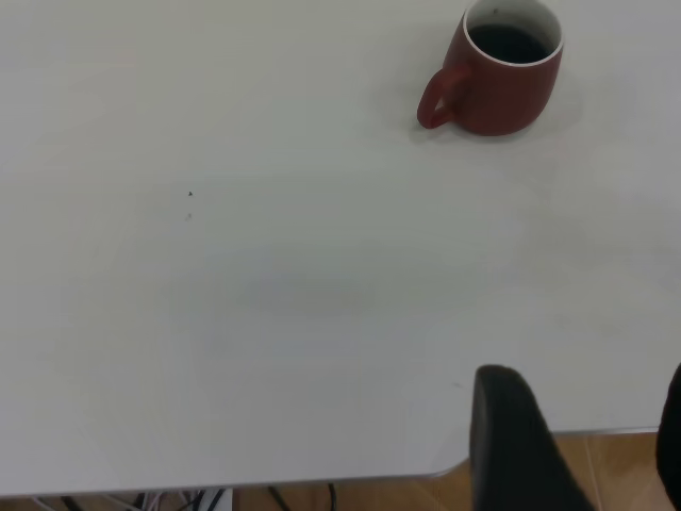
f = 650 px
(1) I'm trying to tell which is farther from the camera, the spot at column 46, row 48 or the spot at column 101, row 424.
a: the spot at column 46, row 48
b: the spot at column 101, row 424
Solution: a: the spot at column 46, row 48
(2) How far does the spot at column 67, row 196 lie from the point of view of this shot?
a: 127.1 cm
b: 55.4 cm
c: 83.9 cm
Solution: b: 55.4 cm
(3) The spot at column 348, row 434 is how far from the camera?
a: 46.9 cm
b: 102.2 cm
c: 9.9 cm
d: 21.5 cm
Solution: a: 46.9 cm
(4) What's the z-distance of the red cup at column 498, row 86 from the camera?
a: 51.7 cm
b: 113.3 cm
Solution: a: 51.7 cm
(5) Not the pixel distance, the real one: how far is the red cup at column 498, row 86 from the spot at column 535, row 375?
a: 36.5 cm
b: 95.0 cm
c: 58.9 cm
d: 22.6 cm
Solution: d: 22.6 cm
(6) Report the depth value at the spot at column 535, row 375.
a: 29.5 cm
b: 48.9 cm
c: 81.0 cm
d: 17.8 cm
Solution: b: 48.9 cm
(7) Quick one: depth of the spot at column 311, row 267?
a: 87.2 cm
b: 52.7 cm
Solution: b: 52.7 cm
